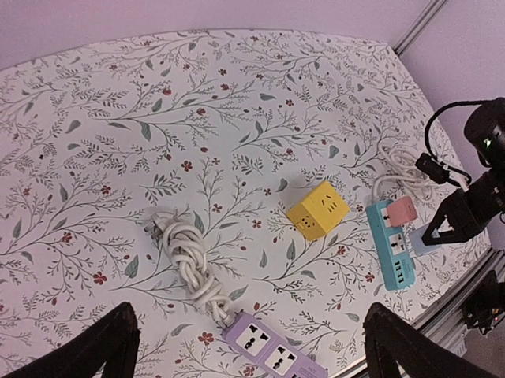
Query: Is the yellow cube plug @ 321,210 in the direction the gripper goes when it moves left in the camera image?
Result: No
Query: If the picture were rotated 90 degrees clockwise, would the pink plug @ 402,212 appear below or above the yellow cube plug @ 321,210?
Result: Below
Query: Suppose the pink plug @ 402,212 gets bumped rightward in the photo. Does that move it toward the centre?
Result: No
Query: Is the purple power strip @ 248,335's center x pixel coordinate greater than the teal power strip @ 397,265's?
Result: No
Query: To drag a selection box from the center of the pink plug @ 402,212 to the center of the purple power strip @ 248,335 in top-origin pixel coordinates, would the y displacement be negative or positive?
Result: Positive
